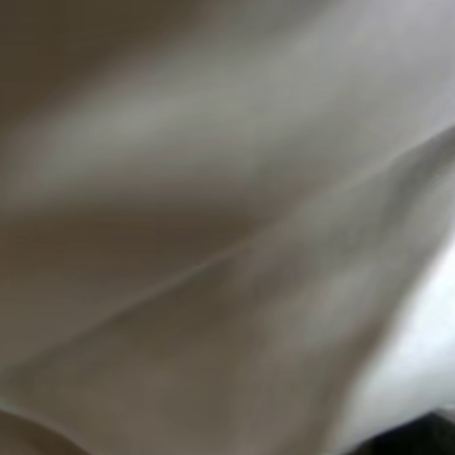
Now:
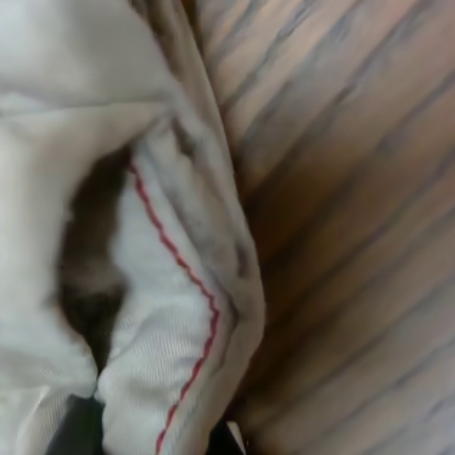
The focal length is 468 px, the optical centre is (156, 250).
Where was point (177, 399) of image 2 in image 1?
moved
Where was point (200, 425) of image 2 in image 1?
moved
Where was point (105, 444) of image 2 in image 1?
moved
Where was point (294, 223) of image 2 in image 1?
out of view
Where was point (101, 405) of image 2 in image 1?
moved
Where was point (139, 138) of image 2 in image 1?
out of view
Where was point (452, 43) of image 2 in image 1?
out of view
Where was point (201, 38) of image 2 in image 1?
out of view
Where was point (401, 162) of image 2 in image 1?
out of view
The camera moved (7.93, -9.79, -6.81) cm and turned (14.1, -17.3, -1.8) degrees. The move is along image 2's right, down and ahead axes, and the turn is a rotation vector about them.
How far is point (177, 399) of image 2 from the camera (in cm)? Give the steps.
Same point in image 1: it moved, so can't triangulate
Depth by eye ≈ 8.4 cm
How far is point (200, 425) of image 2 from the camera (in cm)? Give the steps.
Same point in image 1: it moved, so can't triangulate
Depth by eye ≈ 8.0 cm
